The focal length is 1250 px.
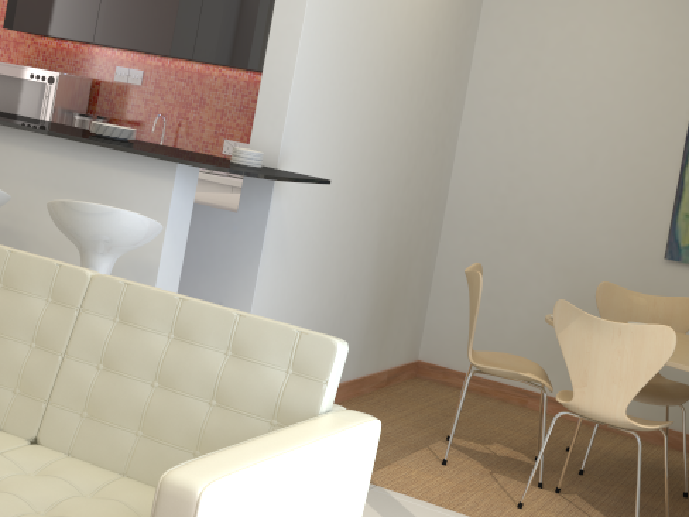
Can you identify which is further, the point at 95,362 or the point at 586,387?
the point at 586,387

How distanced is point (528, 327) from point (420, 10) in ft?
6.84

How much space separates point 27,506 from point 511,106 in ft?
17.1

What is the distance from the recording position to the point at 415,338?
309 inches

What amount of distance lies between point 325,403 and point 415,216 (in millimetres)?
4220

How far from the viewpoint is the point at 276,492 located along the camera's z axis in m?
2.80

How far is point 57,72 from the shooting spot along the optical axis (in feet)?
27.7

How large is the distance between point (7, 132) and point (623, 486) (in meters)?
3.37

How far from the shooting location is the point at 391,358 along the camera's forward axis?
752cm

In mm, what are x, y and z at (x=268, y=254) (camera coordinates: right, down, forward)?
(-341, -16, 5685)

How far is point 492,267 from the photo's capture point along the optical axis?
7.79 m

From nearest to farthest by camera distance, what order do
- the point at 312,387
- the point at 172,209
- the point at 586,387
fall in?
the point at 312,387, the point at 172,209, the point at 586,387

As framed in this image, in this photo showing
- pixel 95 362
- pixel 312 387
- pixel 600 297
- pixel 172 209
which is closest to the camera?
pixel 312 387

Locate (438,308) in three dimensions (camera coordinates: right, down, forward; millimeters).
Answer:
(571, 299, 7927)

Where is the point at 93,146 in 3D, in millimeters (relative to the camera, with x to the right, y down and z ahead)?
(-1056, -467, 5205)

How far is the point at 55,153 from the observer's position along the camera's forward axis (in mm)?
5284

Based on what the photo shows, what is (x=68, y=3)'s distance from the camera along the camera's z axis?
851 cm

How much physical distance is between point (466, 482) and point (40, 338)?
2.75 m

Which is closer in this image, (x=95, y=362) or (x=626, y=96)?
(x=95, y=362)

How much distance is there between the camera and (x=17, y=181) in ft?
17.6

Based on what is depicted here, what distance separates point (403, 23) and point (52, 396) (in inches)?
145

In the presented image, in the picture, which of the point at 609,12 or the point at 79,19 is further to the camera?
the point at 79,19

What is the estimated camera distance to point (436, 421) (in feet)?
22.6
